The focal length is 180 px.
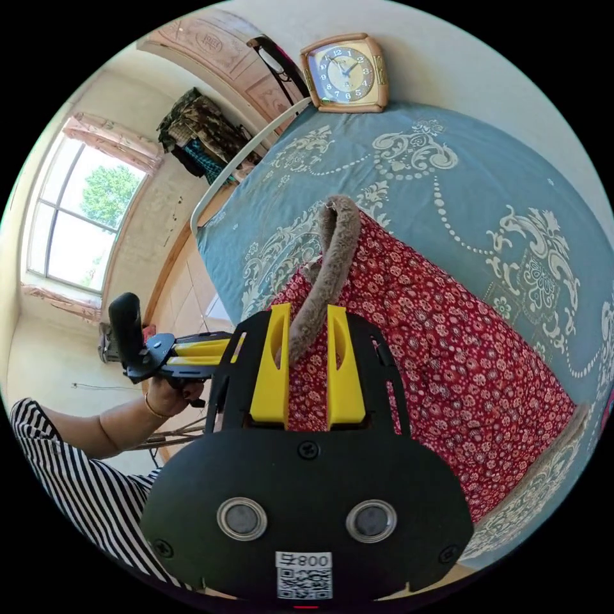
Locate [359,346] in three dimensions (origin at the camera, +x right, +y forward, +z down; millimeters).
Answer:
(25, 86, 17)

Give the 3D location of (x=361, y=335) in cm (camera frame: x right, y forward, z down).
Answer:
(2.8, 9.2, 1.2)

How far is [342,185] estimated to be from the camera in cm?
29.6

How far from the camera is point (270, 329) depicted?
0.094 m

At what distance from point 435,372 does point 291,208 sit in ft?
1.257

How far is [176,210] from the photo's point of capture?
155.1 cm

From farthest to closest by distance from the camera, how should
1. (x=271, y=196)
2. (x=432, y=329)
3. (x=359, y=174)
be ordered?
(x=271, y=196) → (x=359, y=174) → (x=432, y=329)

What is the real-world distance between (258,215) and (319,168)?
0.615 ft

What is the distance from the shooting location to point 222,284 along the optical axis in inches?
15.92

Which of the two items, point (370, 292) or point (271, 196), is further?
point (271, 196)

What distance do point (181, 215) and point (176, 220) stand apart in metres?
0.087

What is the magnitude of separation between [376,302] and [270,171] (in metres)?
0.507

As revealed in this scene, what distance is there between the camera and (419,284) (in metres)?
0.170

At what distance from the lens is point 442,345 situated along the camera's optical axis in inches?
5.76

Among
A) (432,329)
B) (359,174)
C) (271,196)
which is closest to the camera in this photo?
(432,329)

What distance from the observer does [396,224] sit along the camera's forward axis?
0.232m

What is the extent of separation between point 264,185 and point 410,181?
382 millimetres

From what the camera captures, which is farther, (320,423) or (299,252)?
(299,252)

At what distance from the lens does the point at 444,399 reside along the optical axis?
0.133 m

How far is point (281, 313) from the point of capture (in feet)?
0.342

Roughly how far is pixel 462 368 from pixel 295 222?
0.356 meters

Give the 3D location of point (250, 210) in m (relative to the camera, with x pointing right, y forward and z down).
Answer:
(-0.157, 0.425, -0.270)

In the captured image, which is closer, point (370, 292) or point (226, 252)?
point (370, 292)
